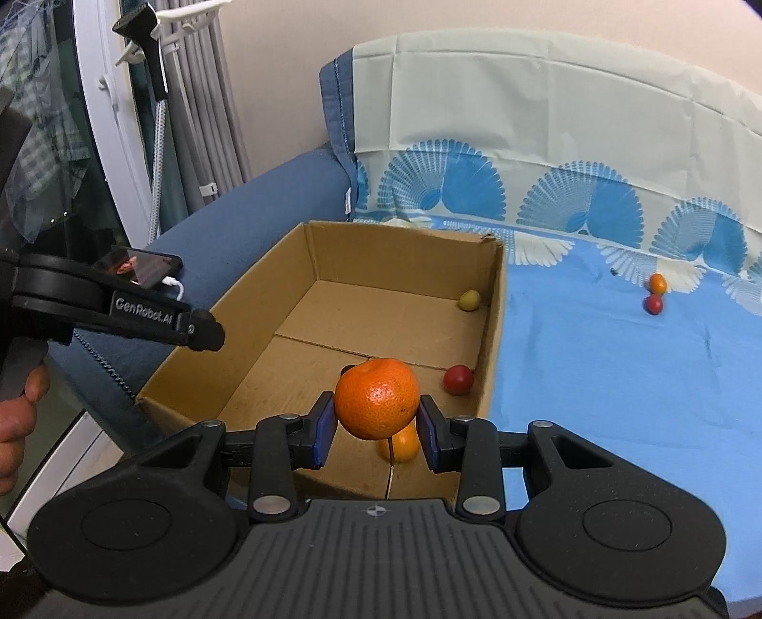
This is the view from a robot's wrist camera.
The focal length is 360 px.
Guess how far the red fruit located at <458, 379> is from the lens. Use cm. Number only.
35.6
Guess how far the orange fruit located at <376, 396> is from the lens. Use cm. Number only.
12.4
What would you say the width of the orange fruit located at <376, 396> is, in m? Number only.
0.032
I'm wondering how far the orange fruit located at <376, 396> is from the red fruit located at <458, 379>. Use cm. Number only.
24.9
